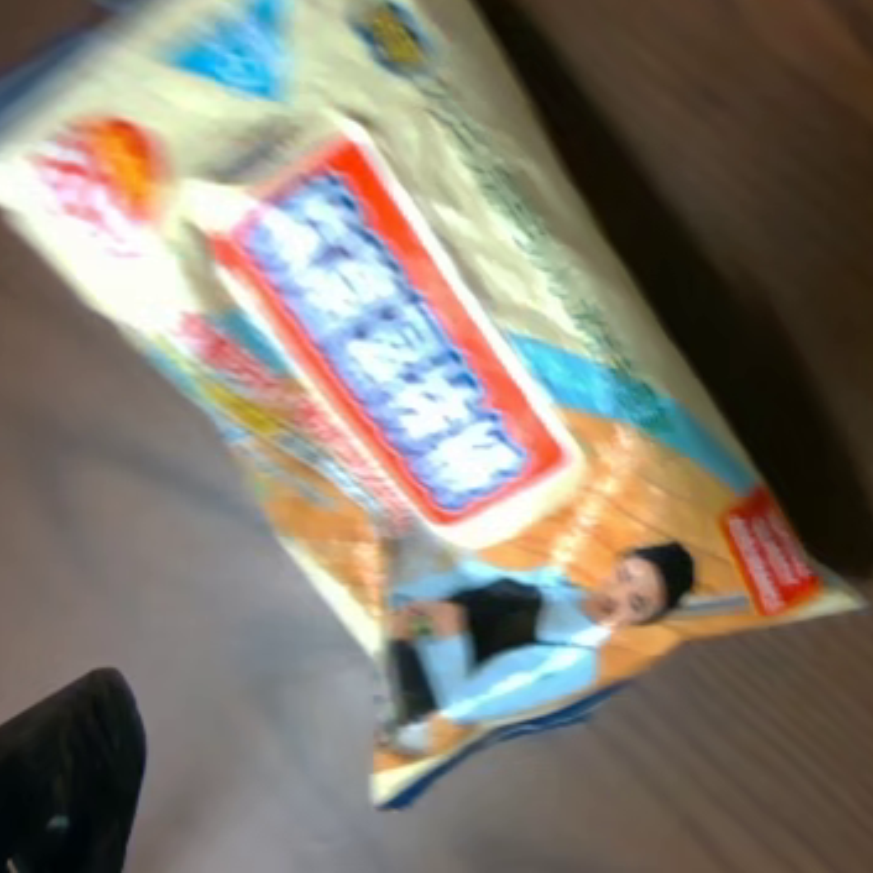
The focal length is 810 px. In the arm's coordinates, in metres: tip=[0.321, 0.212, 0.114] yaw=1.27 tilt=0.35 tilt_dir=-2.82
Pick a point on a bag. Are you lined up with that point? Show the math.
Bag: pixel (270, 169)
Going straight down, the gripper lands at: (605, 527)
Gap right in the image: about -0.073 m
Gap up in the image: about 0.078 m
Image right, in the arm's axes = (cos(yaw), sin(yaw)) = (cos(1.27), sin(1.27)) = (0.296, 0.955)
Image up, in the arm's axes = (-sin(yaw), cos(yaw)) = (-0.955, 0.296)
Move = gap right * image right + gap up * image up = -0.073 * (0.296, 0.955) + 0.078 * (-0.955, 0.296) = (-0.096, -0.047) m
Target = tip + move = (0.321, 0.212) + (-0.096, -0.047) = (0.225, 0.165) m
Length of the move = sqrt((-0.096)^2 + (-0.047)^2) = 0.107 m
Lined up (within 0.02 m)? 0.107 >= 0.02, so no
